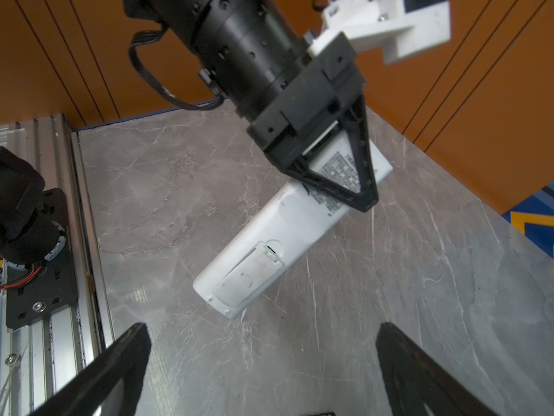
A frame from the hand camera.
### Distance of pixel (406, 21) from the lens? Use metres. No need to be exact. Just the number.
0.14

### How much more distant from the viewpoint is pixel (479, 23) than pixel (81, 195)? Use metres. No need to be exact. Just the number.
0.07

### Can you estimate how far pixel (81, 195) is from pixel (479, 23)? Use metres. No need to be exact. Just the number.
0.78

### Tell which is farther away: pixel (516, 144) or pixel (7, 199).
pixel (516, 144)

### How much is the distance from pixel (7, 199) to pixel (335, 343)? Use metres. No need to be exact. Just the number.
0.41

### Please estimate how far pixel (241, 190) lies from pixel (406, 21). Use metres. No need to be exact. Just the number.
0.34

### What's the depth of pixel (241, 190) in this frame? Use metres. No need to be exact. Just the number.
0.44

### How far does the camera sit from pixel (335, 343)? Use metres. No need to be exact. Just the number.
0.32

